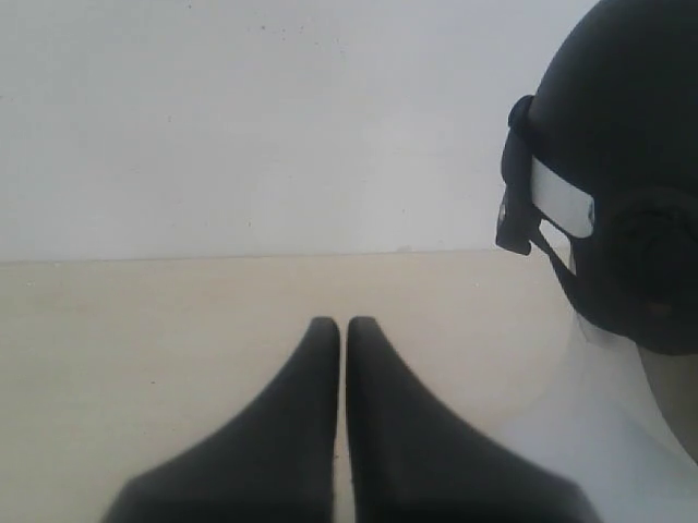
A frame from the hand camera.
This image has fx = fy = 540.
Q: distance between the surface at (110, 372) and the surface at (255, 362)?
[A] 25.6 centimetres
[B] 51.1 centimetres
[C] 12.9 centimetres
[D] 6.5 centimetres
[C]

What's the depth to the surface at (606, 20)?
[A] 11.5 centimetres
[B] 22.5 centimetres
[B]

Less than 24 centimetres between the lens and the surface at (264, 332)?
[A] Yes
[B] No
[B]

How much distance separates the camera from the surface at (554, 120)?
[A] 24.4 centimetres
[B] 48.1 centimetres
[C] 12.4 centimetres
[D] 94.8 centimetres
[A]

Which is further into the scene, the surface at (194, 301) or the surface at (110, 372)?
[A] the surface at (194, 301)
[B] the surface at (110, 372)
[A]

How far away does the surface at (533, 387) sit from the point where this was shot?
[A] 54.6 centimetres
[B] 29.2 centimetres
[A]

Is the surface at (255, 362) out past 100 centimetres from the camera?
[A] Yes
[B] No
[B]

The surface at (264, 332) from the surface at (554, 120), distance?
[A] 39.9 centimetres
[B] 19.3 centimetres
[A]

